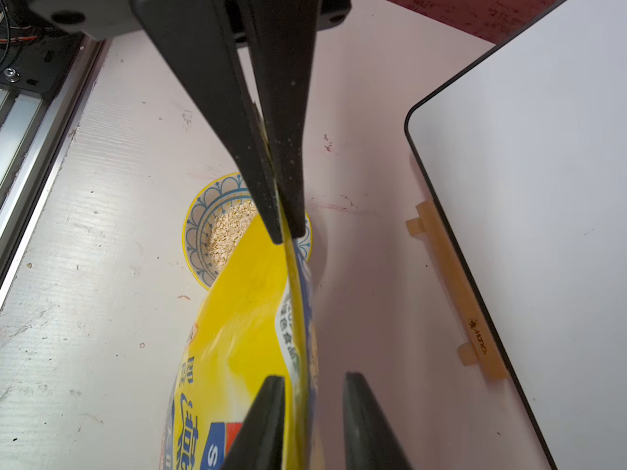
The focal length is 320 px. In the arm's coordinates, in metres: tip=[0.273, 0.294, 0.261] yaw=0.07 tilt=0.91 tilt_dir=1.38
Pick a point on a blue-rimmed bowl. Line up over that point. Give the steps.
Blue-rimmed bowl: at (201, 228)
Where the gripper would land: (308, 392)
Error right in the image ≈ -0.045 m
Error up in the image ≈ 0.116 m
Image right, in the arm's axes = (cos(yaw), sin(yaw)) = (cos(0.07), sin(0.07)) = (0.998, 0.070)
Image up, in the arm's axes = (-sin(yaw), cos(yaw)) = (-0.070, 0.998)
Move = error right × image right + error up × image up = -0.045 × (0.998, 0.070) + 0.116 × (-0.070, 0.998) = (-0.053, 0.113) m
Target = tip + move = (0.273, 0.294) + (-0.053, 0.113) = (0.220, 0.407) m
Length of the move = √((-0.053)² + 0.113²) = 0.125 m
Lined up to begin with (within 0.02 m)? 0.125 ≥ 0.02, so no
